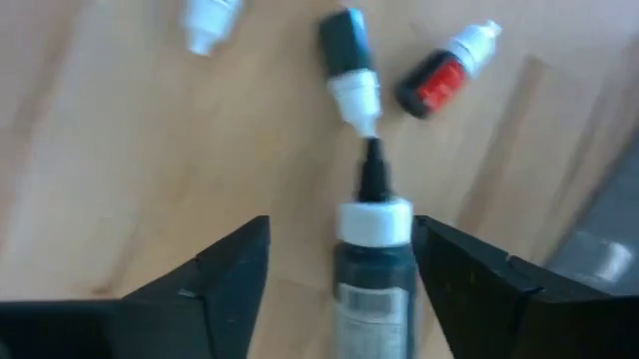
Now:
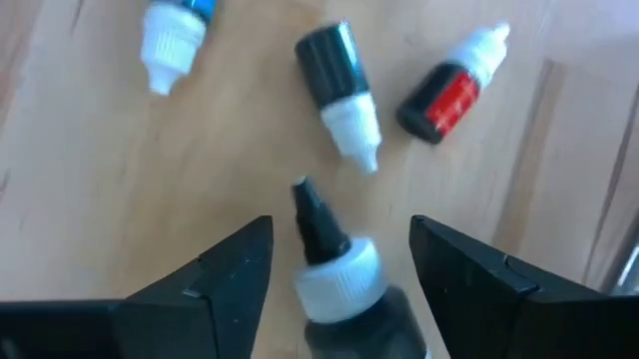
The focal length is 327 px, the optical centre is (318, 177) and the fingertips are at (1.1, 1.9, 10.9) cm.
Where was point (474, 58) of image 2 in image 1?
[465, 48]
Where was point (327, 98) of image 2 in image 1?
[336, 72]
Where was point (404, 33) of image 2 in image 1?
[410, 19]
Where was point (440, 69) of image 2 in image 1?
[435, 55]
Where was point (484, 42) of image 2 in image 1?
[475, 36]
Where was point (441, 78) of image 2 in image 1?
[435, 63]
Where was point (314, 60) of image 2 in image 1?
[328, 38]
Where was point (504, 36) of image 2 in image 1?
[493, 34]
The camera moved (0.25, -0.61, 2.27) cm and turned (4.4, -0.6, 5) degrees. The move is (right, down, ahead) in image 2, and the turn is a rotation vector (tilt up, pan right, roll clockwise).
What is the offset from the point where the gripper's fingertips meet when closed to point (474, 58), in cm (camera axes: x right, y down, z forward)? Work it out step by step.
Match in image 1: (465, 48)
Lens distortion: small
Corrected for the turn = (465, 48) rotated by (-4.4, 0.6, -5) degrees = (454, 64)
Shift in x = 454 - 474 = -20 px
Pixels from centre = 454 - 318 = 136 px
Depth = (focal length · move right - pixels from centre · move ahead) / shift = (327 · 0.25 - 136 · 2.27) / (-20) = (81.75 - 308.72) / (-20) = -226.97 / (-20) = 11.3 cm
Right of the camera = (x - centre x) · depth / focal length = (474 - 318) · 11.3 / 327 = 5.4 cm
Down from the camera = (y - centre y) · depth / focal length = (58 - 177) · 11.3 / 327 = -4.1 cm
From the fingertips = (right, down, depth) - fingertips = (5.4, -4.1, 11.3) - (1.1, 1.9, 10.9) = (4.3, -6.0, 0.4) cm
Between the fingers? no
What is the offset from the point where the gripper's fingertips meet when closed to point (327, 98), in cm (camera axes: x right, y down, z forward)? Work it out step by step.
Match in image 1: (336, 72)
Lens distortion: small
Corrected for the turn = (336, 72) rotated by (-4.4, 0.6, -5) degrees = (331, 98)
Shift in x = 331 - 327 = 4 px, too small to triangulate
Depth by eye ≈ 10.2 cm
Right of the camera = (x - centre x) · depth / focal length = (327 - 318) · 10.2 / 327 = 0.3 cm
Down from the camera = (y - centre y) · depth / focal length = (98 - 177) · 10.2 / 327 = -2.5 cm
From the fingertips = (right, down, depth) - fingertips = (0.3, -2.5, 10.2) - (1.1, 1.9, 10.9) = (-0.8, -4.4, -0.7) cm
Between the fingers? no
